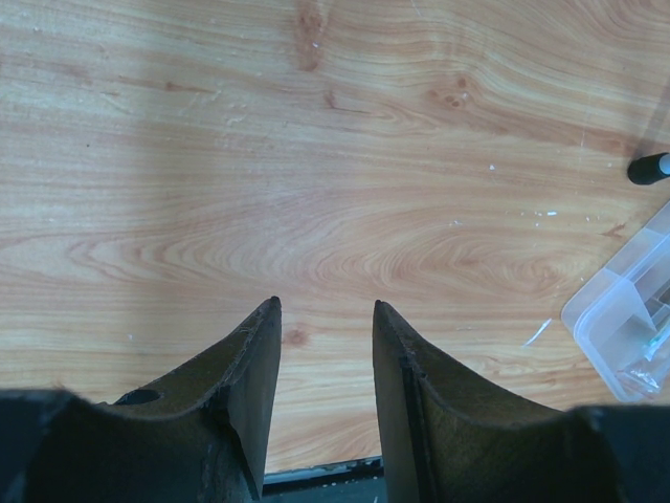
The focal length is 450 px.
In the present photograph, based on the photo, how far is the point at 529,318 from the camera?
1.172 feet

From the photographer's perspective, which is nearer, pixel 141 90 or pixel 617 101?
pixel 141 90

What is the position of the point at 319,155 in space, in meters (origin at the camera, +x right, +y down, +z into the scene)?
(-0.008, -0.050, 0.239)

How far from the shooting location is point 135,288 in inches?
9.09

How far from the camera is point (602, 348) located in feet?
1.212

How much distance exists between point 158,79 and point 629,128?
305 millimetres

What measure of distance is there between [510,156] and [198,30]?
195mm

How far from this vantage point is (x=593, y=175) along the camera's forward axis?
31.9 centimetres

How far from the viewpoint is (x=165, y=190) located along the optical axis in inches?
8.53

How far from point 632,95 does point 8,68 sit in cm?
35.3

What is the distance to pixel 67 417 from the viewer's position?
0.106 ft

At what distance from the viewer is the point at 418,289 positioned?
11.90 inches

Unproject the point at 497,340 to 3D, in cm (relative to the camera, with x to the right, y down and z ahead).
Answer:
(12.7, 6.9, 35.4)

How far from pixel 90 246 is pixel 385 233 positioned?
160 mm

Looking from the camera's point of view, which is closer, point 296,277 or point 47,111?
point 47,111

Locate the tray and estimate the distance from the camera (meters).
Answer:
(610, 304), 0.348 meters

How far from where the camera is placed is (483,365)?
361 millimetres

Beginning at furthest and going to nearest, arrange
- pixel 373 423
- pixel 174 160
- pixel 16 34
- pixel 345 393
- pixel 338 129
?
pixel 373 423
pixel 345 393
pixel 338 129
pixel 174 160
pixel 16 34
